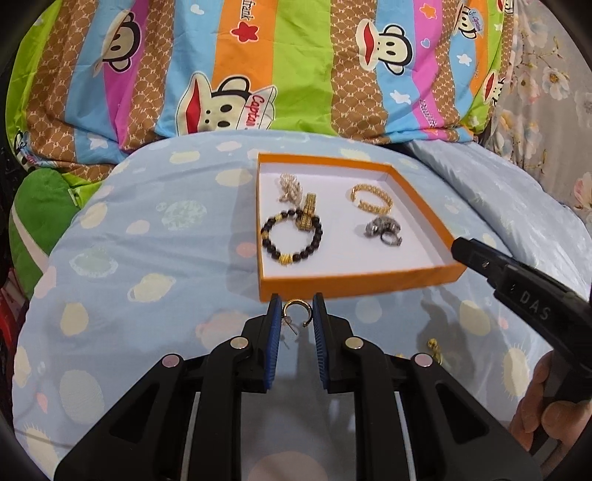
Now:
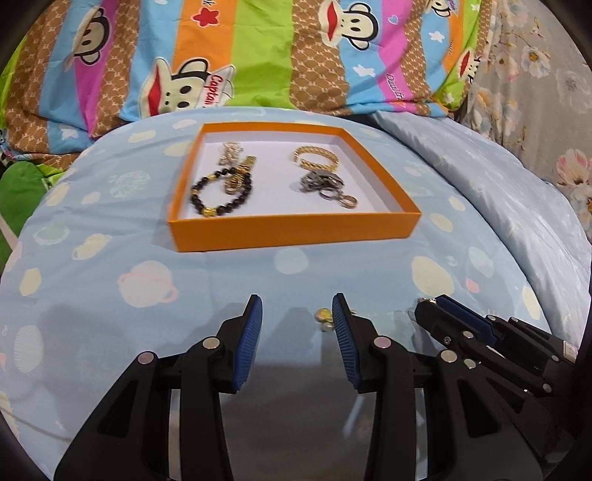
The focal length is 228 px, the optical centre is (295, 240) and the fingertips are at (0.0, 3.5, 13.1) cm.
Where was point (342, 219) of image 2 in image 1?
[411, 274]
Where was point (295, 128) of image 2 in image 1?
[348, 164]
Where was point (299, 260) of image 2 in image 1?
[375, 310]
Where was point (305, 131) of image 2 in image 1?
[356, 167]
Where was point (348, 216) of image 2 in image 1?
[416, 271]
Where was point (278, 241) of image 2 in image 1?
[358, 293]
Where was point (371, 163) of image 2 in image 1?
[421, 205]
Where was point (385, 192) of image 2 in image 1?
[436, 237]
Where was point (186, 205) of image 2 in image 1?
[261, 250]
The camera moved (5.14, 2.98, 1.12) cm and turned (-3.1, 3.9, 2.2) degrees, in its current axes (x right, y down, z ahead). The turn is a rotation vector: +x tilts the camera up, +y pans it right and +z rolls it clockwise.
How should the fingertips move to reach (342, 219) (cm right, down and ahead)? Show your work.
Same point in image 1: (411, 274)
Lens distortion: too large to triangulate
Depth by eye ≈ 16.4 cm
Right of the camera = (x - centre x) × depth / focal length = (342 - 295) × 16.4 / 228 = 3.4 cm
Down from the camera = (y - centre y) × depth / focal length = (219 - 240) × 16.4 / 228 = -1.5 cm
From the fingertips = (right, down, depth) - fingertips = (3.4, -1.5, 16.4) - (0.0, 3.5, 13.1) = (3.4, -5.0, 3.3) cm
Between the fingers? no
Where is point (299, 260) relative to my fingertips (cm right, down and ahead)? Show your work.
Same point in image 1: (375, 310)
Lens distortion: too large to triangulate
Depth by eye ≈ 16.5 cm
Right of the camera = (x - centre x) × depth / focal length = (299 - 295) × 16.5 / 228 = 0.3 cm
Down from the camera = (y - centre y) × depth / focal length = (260 - 240) × 16.5 / 228 = 1.4 cm
From the fingertips = (right, down, depth) - fingertips = (0.3, 1.4, 16.5) - (0.0, 3.5, 13.1) = (0.3, -2.1, 3.4) cm
Between the fingers? no
